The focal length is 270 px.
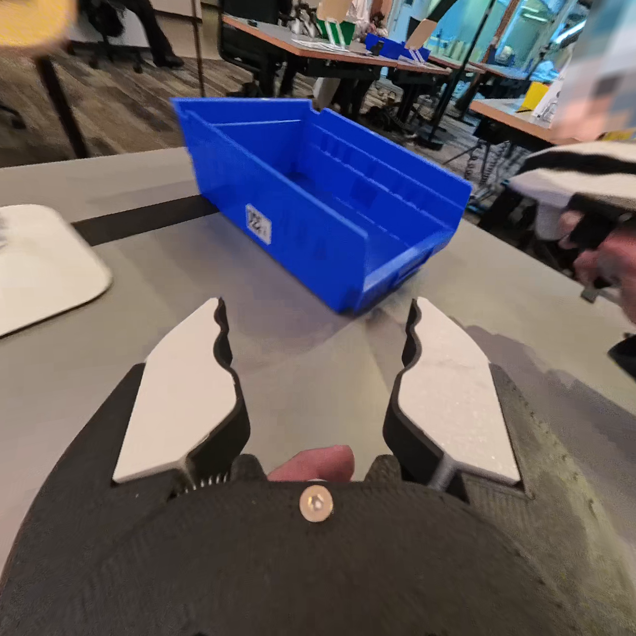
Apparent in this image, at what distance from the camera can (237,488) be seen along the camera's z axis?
51 mm

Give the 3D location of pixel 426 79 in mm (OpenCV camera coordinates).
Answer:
(1134, -2491, 2782)

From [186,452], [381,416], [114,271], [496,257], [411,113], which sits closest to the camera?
[186,452]

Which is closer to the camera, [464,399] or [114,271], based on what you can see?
[464,399]

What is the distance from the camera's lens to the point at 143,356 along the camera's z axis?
8.22 inches

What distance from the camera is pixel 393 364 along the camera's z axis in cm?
25.4

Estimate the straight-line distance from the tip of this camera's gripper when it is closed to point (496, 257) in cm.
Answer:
41.0

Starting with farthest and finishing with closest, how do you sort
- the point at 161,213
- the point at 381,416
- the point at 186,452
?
the point at 161,213
the point at 381,416
the point at 186,452

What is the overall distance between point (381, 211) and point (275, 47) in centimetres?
217.9

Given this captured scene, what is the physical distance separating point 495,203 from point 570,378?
141.6 centimetres

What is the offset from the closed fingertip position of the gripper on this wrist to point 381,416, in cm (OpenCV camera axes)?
(5.1, 9.1, 7.5)

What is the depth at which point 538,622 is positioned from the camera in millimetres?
37

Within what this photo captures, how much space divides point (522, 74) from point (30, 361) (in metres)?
6.89

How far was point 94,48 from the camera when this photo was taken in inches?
110.46

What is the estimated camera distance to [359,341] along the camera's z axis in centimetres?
26.2

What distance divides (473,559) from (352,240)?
0.611 feet

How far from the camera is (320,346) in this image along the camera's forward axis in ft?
0.82

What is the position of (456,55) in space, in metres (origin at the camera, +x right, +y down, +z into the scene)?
(2.566, -4.871, 4.951)

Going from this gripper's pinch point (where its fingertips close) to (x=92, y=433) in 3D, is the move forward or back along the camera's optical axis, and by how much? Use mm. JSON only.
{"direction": "back", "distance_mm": 78}

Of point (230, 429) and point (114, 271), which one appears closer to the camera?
point (230, 429)

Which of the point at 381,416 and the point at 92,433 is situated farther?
the point at 381,416

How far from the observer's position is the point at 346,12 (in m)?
1.93

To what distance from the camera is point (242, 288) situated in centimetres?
27.5

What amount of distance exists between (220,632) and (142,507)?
0.087 ft

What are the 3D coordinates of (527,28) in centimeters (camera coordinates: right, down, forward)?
(368.3, -508.9, 469.8)

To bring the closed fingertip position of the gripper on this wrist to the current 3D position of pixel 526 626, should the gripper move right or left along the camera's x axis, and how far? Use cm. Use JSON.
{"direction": "right", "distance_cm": 2.9}
